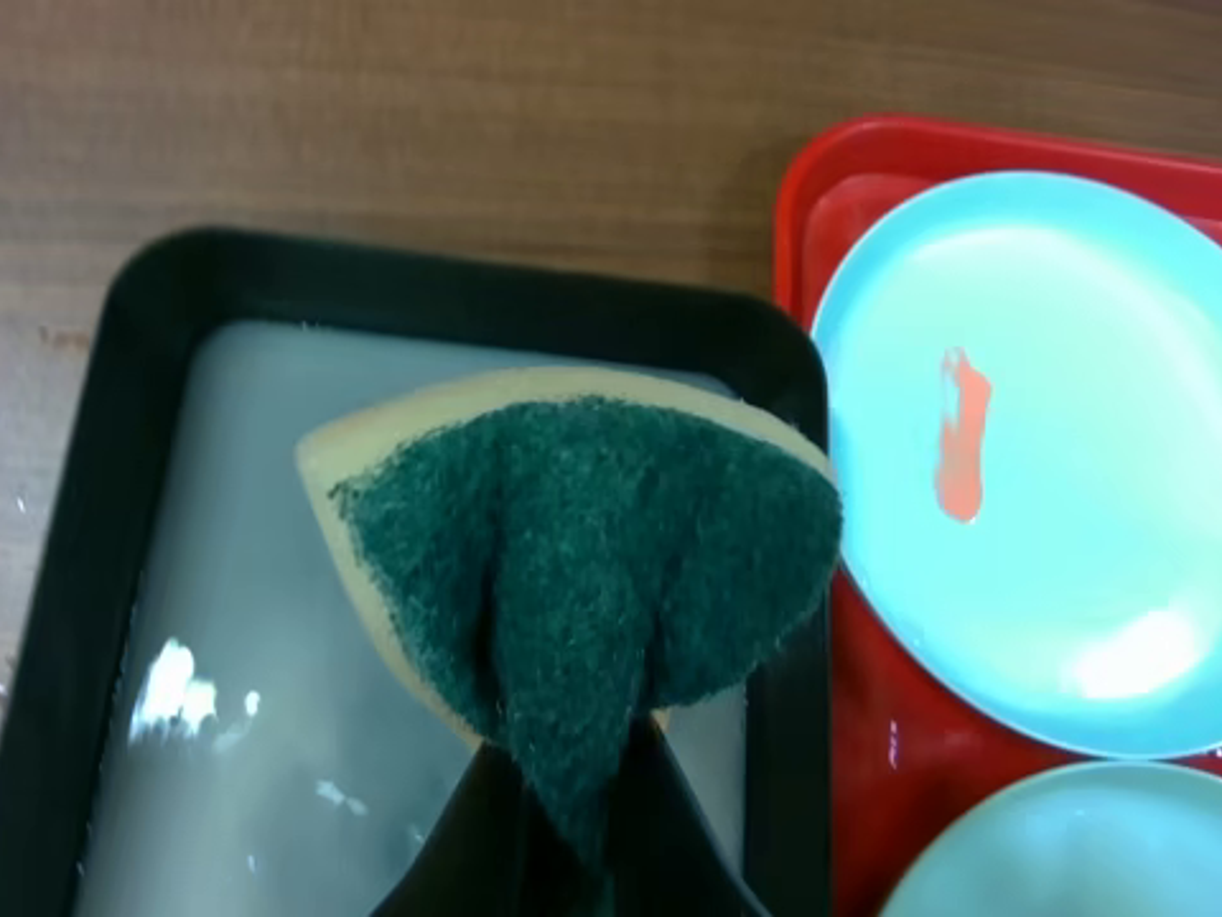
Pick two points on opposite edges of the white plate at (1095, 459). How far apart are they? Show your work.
True span ≈ 19.0 cm
Opposite edges: (1055, 175), (1135, 756)
Apparent span = √((1135 - 1055)² + (756 - 175)²) = 586 px
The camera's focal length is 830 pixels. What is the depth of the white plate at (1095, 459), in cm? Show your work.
Distance from the camera = focal length × true span / apparent span = 830 × 19.0 / 586 = 26.9 cm
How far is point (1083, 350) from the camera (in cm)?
28.2
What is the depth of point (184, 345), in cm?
23.8
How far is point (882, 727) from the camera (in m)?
0.241
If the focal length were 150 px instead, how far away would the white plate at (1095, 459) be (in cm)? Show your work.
Distance from the camera = focal length × true span / apparent span = 150 × 19.0 / 586 = 4.9 cm
